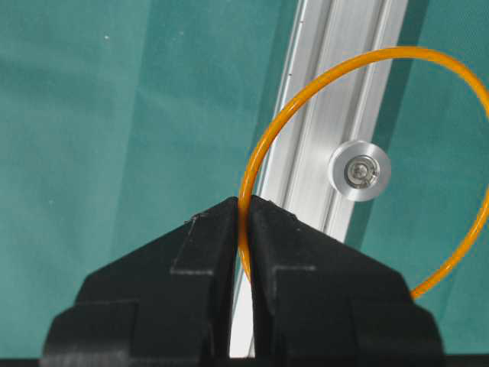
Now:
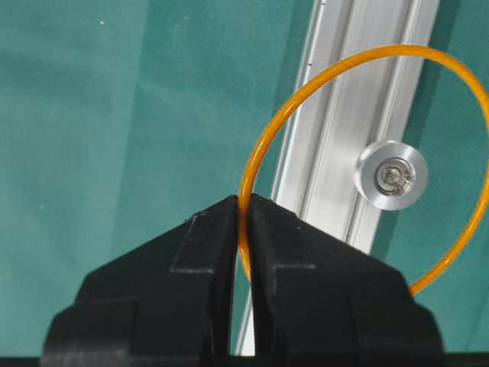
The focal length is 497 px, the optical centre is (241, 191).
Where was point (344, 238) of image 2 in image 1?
[322, 230]
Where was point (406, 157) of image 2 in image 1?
[372, 154]
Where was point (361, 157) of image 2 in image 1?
[334, 155]
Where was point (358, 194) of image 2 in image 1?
[333, 189]
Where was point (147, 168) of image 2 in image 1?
[145, 167]
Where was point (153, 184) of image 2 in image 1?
[151, 181]
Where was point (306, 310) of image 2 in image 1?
on the gripper
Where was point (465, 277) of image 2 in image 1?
[433, 266]
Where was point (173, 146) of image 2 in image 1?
[169, 147]
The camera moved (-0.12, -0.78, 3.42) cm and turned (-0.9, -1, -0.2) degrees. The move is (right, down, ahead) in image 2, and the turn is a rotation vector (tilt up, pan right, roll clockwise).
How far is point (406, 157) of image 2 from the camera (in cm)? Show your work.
Match in image 1: (372, 154)
Lens distortion: small
Without the rotation = (372, 154) rotated by (0.9, 1, 0.2) degrees = (382, 146)
Disparity in x = 382 - 406 = -24 px
Pixels from centre = 382 - 241 = 141 px
Depth = (focal length * move right - pixels from centre * move ahead) / disparity = (497 * (-0.12) - 141 * 3.42) / (-24) = (-59.64 - 482.22) / (-24) = -541.86 / (-24) = 22.6 cm
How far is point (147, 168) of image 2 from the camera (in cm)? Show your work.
Match in image 1: (145, 167)
Lens distortion: small
Without the rotation = (145, 167) rotated by (0.9, 1, 0.2) degrees = (154, 159)
Disparity in y = 159 - 168 = -9 px, too small to triangulate
Depth by eye ~ 29.6 cm
